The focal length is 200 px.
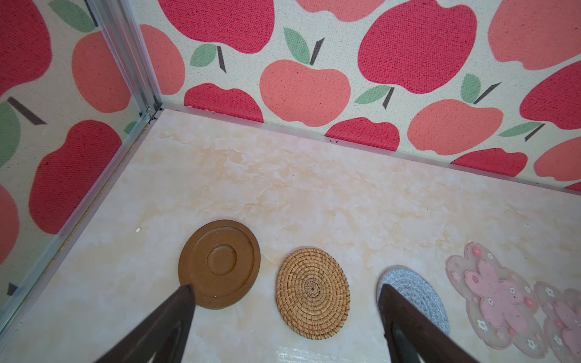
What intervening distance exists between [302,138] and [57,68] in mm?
397

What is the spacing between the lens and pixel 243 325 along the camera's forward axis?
0.256 meters

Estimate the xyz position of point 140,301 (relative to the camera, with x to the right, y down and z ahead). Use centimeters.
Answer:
(-18.0, 14.3, 25.1)

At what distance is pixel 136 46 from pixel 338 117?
0.414 meters

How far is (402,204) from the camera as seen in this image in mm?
401

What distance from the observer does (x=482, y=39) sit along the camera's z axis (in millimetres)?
330

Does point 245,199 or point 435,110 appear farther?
point 435,110

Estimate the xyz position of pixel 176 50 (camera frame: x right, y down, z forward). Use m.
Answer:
(-0.207, -0.224, 0.383)

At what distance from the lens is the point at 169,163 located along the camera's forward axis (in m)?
0.363

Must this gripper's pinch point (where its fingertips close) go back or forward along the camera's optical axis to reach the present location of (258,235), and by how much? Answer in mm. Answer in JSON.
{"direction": "forward", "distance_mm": 227}

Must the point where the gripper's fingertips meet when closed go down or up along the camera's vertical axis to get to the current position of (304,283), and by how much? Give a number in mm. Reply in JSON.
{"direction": "down", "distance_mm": 90}

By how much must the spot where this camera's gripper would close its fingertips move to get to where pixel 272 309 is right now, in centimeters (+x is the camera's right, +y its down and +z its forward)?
(-1.7, 11.3, 17.6)

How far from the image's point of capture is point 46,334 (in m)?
0.221

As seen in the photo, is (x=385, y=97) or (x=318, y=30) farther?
(x=385, y=97)

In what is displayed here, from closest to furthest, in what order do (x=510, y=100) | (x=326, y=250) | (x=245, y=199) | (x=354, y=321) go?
(x=354, y=321)
(x=326, y=250)
(x=245, y=199)
(x=510, y=100)

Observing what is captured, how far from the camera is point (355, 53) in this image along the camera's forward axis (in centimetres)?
36.1

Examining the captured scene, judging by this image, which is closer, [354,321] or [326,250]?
[354,321]

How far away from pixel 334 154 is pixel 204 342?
1.209 ft

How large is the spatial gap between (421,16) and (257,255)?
423 millimetres

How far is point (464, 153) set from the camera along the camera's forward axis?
50.3cm

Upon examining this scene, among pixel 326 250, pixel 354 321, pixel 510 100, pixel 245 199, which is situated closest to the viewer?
pixel 354 321

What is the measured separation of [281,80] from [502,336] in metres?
0.531

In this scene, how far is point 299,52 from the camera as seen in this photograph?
368mm

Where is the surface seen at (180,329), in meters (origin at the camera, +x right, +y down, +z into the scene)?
(-0.043, 0.058, 0.083)

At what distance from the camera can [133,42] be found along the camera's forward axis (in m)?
0.365

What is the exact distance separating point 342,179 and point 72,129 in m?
0.457

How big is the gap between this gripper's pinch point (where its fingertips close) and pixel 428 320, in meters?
0.056
